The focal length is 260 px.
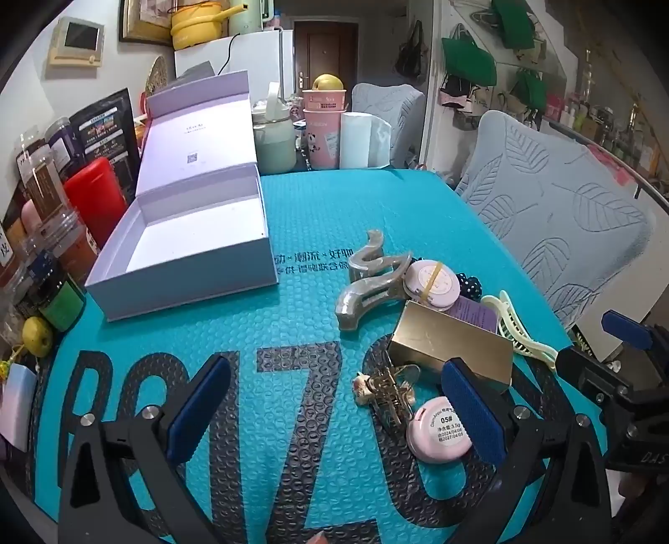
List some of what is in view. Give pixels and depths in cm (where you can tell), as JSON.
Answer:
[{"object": "mat", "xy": [292, 326], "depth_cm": 22.5}, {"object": "round compact", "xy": [439, 435], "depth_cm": 13.6}, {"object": "rectangular carton", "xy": [451, 347], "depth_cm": 16.8}, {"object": "open box", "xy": [184, 251]}]

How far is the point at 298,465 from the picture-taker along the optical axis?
14.2cm

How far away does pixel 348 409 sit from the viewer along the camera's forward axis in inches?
6.81

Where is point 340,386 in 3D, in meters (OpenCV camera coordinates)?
(0.006, 0.079, 0.186)

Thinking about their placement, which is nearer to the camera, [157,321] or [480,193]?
[157,321]

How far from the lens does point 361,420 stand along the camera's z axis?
166 mm

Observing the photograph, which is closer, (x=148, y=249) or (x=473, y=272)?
(x=473, y=272)

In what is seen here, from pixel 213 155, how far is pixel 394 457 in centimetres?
46.5

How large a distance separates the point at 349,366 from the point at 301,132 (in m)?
0.622

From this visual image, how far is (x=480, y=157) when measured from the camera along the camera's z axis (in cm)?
44.1

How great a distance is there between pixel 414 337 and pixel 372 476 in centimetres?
10.4

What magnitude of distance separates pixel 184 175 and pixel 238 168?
9.3cm

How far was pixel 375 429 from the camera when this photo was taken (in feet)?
0.531

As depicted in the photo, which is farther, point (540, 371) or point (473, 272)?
point (473, 272)

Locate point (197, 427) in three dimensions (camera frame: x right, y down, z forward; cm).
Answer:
(-4.8, 5.1, 7.1)

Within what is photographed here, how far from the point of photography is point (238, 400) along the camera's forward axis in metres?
0.174

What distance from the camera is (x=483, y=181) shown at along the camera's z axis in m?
0.441

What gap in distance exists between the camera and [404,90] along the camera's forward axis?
1.997 feet
